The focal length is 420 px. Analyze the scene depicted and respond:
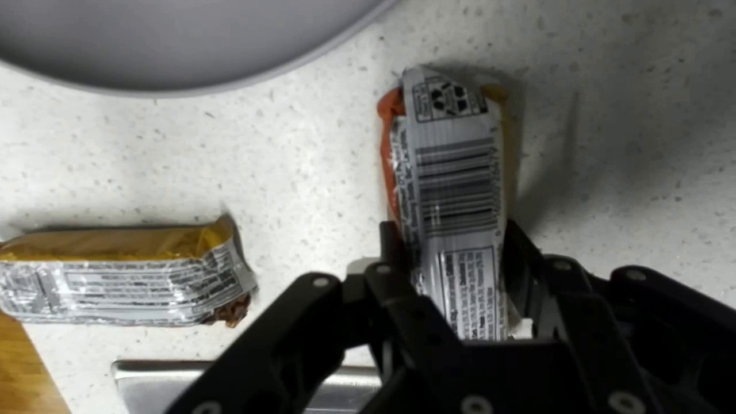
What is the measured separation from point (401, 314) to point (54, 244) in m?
0.164

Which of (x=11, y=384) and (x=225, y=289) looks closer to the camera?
(x=225, y=289)

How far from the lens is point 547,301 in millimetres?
114

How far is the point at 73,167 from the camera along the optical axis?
0.585 ft

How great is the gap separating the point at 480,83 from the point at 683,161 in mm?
77

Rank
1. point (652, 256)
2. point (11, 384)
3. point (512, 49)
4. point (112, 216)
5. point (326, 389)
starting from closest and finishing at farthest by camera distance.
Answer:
point (512, 49), point (652, 256), point (112, 216), point (326, 389), point (11, 384)

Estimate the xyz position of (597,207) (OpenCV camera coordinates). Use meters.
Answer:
(0.085, 0.000, 0.158)

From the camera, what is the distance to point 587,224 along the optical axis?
16.2 cm

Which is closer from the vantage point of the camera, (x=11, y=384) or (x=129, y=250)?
(x=129, y=250)

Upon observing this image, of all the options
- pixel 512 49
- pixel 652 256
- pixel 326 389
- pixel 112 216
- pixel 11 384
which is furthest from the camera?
pixel 11 384

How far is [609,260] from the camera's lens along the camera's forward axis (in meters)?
0.168

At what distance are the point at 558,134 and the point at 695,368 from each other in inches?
3.16

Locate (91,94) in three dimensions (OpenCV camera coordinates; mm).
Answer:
(-108, -43, 162)

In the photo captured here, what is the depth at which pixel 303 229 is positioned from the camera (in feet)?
0.585

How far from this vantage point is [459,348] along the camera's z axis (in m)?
0.088

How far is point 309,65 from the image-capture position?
14.8 cm

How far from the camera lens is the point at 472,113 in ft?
0.427

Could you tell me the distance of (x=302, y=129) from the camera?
15.9 centimetres

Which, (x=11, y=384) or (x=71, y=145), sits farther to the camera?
(x=11, y=384)

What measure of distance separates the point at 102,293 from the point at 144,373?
7.8 cm

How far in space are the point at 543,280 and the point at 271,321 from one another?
0.254 ft

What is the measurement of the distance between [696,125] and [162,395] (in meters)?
0.281

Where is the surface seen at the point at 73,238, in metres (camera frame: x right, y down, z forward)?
(-0.128, 0.014, 0.182)
